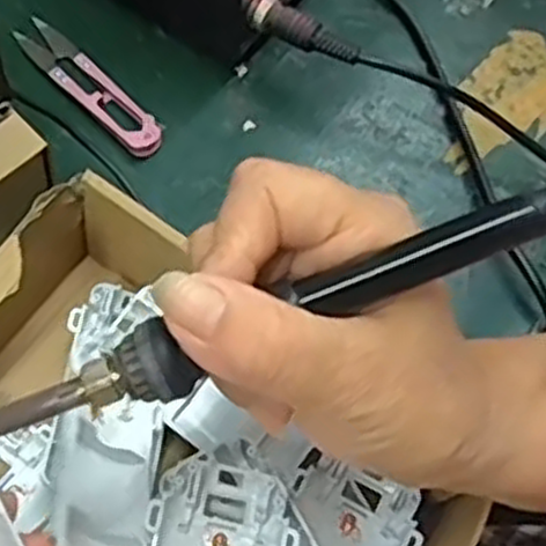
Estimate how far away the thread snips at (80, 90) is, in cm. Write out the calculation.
Edges: (15, 31), (150, 157)
True size ≈ 9.6 cm
Size in pixels = √((150 − 15)² + (157 − 31)²) = 185 px
Focal length ≈ 890 px
Distance from the camera = focal length × true size / size in pixels = 890 × 9.6 / 185 = 46.2 cm
